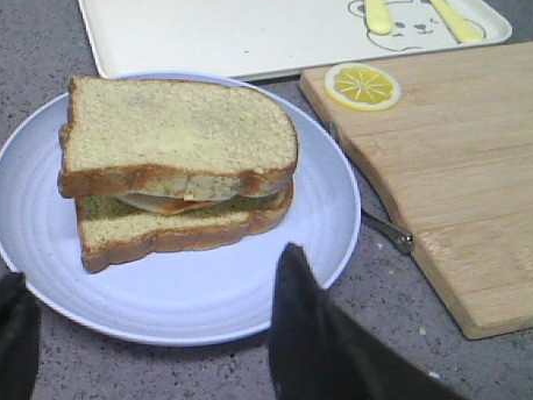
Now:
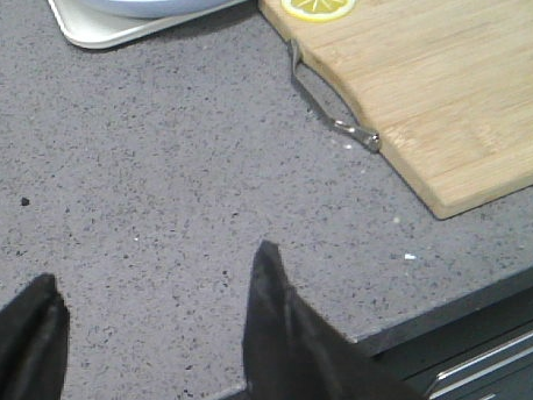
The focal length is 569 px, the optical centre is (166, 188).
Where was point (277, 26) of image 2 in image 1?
[316, 107]
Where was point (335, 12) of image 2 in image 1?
[378, 104]
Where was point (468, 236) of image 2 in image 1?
[497, 364]
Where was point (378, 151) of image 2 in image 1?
[409, 254]
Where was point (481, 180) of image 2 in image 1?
[517, 306]
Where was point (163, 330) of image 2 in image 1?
out of view
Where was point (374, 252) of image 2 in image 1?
hidden
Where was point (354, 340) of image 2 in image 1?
out of view
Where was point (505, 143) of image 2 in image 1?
out of view
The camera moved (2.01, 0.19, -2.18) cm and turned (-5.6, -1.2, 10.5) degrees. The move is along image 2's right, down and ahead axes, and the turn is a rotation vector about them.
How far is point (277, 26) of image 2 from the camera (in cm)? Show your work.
Match in image 1: (316, 107)
Lens distortion: small
Corrected for the turn = (316, 107) rotated by (5.6, 1.2, -10.5) degrees = (309, 21)
Disparity in x = 309 − 277 = 32 px
Pixels from centre = 309 − 166 = 143 px
Depth = (focal length × move right − pixels from centre × move ahead) / disparity = (569 × 2.01 − 143 × (-2.18)) / 32 = (1143.69 − (-311.74)) / 32 = 1455.43 / 32 = 45.5 cm
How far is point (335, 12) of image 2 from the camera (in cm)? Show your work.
Match in image 1: (378, 104)
Lens distortion: small
Corrected for the turn = (378, 104) rotated by (5.6, 1.2, -10.5) degrees = (372, 6)
Disparity in x = 372 − 335 = 37 px
Pixels from centre = 372 − 166 = 206 px
Depth = (focal length × move right − pixels from centre × move ahead) / disparity = (569 × 2.01 − 206 × (-2.18)) / 37 = (1143.69 − (-449.08)) / 37 = 1592.77 / 37 = 43.0 cm
